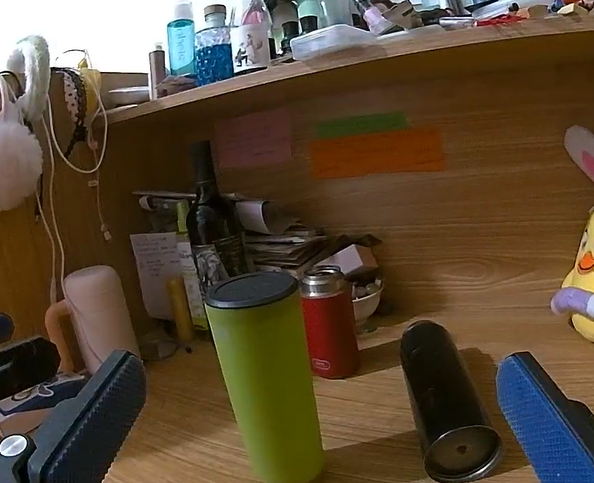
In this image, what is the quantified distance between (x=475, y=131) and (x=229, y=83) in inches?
13.19

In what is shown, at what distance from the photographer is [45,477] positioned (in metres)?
0.06

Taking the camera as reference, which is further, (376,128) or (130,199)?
(130,199)

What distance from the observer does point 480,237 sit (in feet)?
1.86

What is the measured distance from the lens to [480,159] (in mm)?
538

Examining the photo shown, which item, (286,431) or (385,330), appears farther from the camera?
(385,330)

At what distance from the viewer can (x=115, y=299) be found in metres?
0.52

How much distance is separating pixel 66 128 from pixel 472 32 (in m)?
0.54

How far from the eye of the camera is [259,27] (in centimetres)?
45.0

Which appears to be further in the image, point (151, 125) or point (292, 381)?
point (151, 125)

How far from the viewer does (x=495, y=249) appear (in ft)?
1.84

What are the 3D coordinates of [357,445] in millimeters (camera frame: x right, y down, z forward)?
(55, 191, 357)

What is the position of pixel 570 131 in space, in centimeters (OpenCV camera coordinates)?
(35.8, -14.5, 45.3)

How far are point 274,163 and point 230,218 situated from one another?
0.18 meters

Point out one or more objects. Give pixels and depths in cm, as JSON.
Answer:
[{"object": "black cylinder", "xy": [446, 410], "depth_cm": 29.5}]

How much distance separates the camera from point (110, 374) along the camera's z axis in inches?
3.77

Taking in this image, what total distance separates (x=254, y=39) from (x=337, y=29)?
0.470ft

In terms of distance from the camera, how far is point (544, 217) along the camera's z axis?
513 mm
